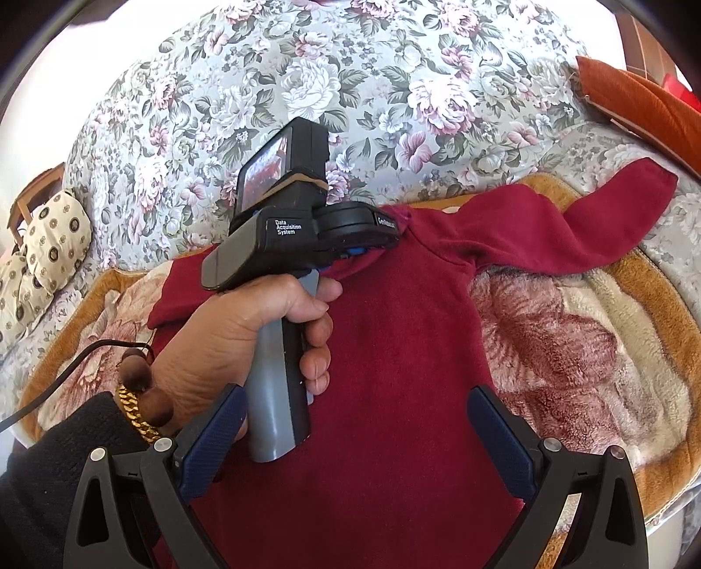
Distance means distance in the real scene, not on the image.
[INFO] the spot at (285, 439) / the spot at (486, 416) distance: 10.3 cm
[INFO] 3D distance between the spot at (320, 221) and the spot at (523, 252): 20.1 cm
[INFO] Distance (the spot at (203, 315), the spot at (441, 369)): 15.3 cm
